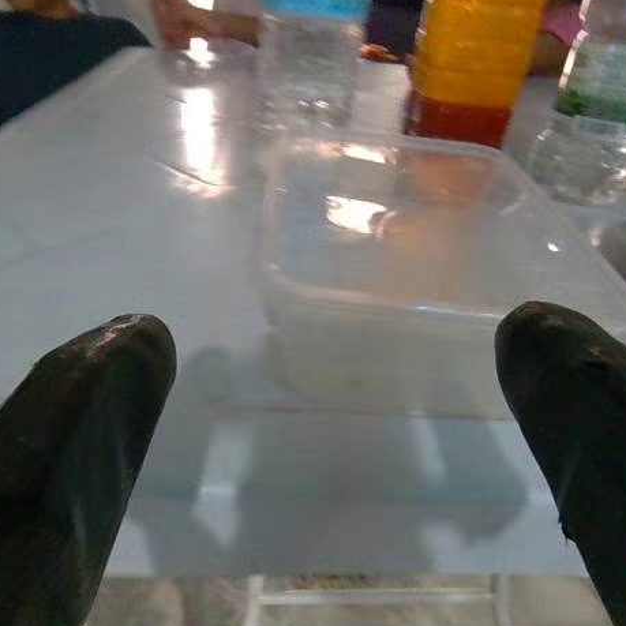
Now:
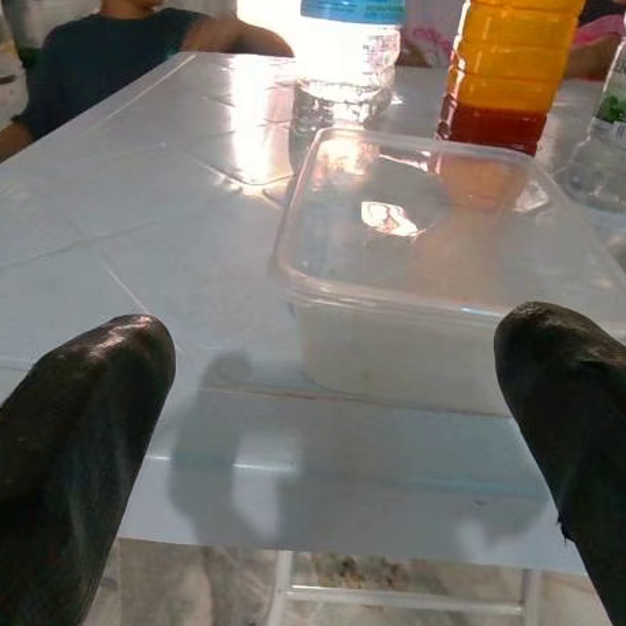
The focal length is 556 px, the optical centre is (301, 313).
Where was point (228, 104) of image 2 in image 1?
[179, 100]
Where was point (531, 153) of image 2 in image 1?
[499, 148]
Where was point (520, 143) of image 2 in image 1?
[488, 138]
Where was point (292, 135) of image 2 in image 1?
[253, 132]
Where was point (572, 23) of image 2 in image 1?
[535, 17]
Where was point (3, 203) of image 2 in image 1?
out of view
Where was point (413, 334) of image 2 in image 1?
[406, 341]
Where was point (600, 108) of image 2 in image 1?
[559, 102]
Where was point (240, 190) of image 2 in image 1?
[203, 190]
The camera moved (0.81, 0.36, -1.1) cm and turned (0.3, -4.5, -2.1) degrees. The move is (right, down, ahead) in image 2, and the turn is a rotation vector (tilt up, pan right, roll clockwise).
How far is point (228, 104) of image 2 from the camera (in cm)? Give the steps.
In image 1: (179, 100)
Lens distortion: small
Without the rotation = (179, 100) rotated by (-0.3, 4.5, 2.1) degrees = (232, 103)
Parallax in x = 232 - 228 = 4 px, too small to triangulate
Depth by eye ≈ 54.1 cm
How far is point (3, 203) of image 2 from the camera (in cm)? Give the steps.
In image 1: out of view, so can't triangulate
Depth by eye ≈ 29.9 cm
